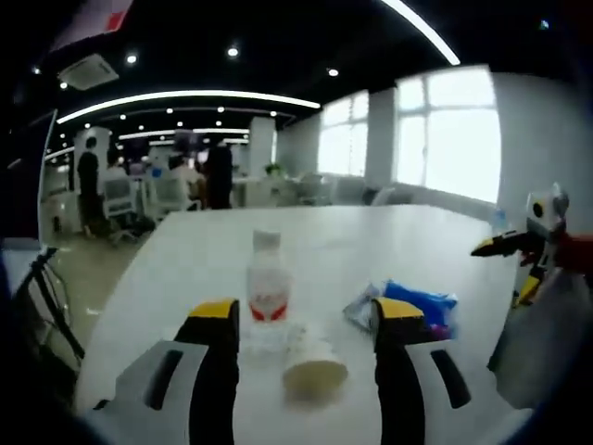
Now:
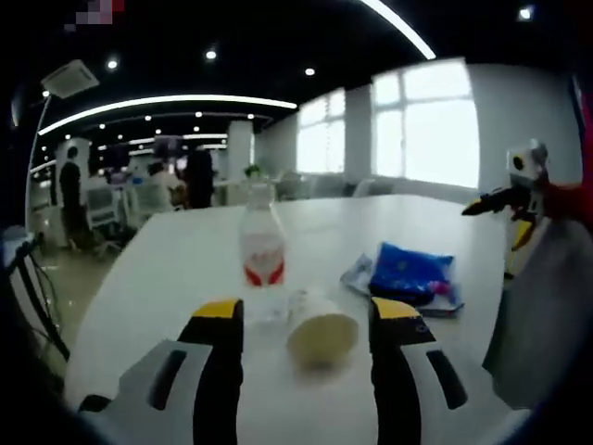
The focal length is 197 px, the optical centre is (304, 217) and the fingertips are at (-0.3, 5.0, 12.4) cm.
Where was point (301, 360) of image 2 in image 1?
[294, 391]
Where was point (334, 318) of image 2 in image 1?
[325, 364]
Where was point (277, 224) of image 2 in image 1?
[283, 264]
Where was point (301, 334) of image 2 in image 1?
[295, 373]
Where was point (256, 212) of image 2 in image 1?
[262, 253]
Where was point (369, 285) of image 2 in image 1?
[369, 320]
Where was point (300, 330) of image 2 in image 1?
[294, 370]
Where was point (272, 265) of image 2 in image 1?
[275, 305]
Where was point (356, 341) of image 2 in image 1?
[345, 380]
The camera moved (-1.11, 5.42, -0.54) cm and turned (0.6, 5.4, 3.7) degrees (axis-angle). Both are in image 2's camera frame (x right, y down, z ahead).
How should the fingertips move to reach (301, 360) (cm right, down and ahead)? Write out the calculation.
Match in image 1: (294, 391)
Lens distortion: too large to triangulate
Depth ~ 16.1 cm
Right of the camera ~ -0.3 cm
Down from the camera ~ 14.4 cm
From the fingertips = (right, down, depth) - fingertips = (-0.3, 14.4, 16.1) - (-0.3, 5.0, 12.4) = (0.0, 9.4, 3.7) cm
Would closing now pinch that exact spot? no
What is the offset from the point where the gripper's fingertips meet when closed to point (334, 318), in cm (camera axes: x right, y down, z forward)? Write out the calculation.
Match in image 1: (325, 364)
Lens distortion: too large to triangulate
Depth ~ 16.0 cm
Right of the camera ~ 2.7 cm
Down from the camera ~ 9.1 cm
From the fingertips = (right, down, depth) - fingertips = (2.7, 9.1, 16.0) - (-0.3, 5.0, 12.4) = (3.0, 4.1, 3.6) cm
Would closing now pinch that exact spot? no
